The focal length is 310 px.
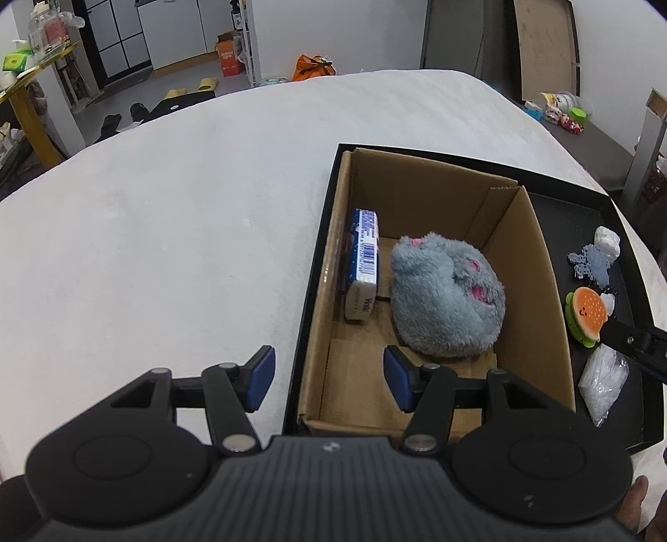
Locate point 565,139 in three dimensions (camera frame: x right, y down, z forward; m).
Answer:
(0.510, -0.301, 0.476)

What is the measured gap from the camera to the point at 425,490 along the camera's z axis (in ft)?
0.15

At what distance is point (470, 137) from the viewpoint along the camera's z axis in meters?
0.39

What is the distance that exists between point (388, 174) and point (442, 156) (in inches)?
5.34

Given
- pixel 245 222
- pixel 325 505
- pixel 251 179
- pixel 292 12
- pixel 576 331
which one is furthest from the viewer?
pixel 292 12

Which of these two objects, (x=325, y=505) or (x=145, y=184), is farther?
(x=145, y=184)

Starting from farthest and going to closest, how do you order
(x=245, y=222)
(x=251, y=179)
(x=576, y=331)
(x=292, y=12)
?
(x=292, y=12) > (x=251, y=179) > (x=245, y=222) > (x=576, y=331)

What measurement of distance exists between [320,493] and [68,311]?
34.7 centimetres

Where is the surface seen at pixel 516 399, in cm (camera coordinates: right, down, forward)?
(5.7, 3.7, 7.8)

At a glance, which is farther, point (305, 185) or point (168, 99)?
point (168, 99)

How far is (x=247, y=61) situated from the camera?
4.198 ft

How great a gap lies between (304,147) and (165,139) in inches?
9.46

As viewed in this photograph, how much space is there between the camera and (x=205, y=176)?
34.7 centimetres

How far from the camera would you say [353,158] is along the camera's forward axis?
208 mm

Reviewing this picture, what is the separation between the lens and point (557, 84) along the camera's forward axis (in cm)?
55.4

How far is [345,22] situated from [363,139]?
1132 millimetres

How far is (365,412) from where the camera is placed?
19.0 cm

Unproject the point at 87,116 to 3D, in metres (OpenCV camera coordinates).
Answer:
(-1.811, -1.212, 1.545)

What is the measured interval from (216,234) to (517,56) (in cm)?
77.7

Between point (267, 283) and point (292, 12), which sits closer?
point (267, 283)

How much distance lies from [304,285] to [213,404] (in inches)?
7.37

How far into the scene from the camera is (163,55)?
1.58m

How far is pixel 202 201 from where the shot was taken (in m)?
0.32
